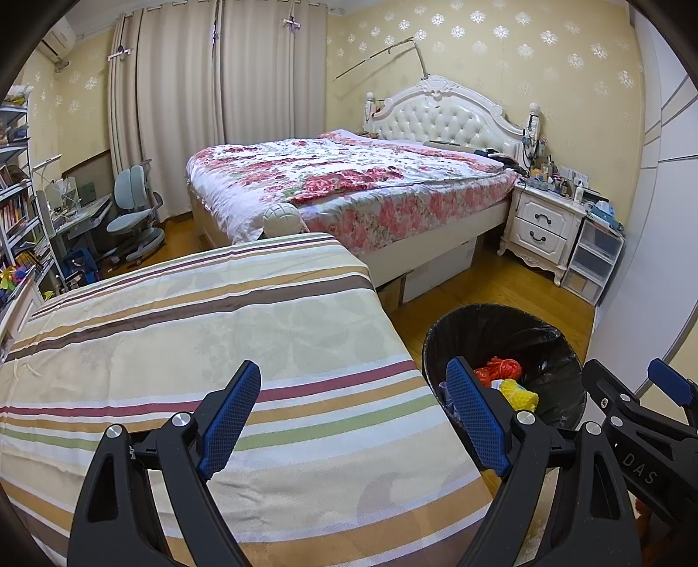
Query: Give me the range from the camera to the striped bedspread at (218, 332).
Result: 0.265 metres, roughly.
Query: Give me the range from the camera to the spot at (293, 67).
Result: 2.146 metres, roughly.
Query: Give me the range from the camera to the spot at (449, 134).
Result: 1.913 metres, roughly.
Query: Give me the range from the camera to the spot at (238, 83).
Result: 1.908 metres, roughly.
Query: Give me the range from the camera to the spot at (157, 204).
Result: 1.743 metres, roughly.
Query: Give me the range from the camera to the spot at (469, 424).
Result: 0.084 metres, roughly.
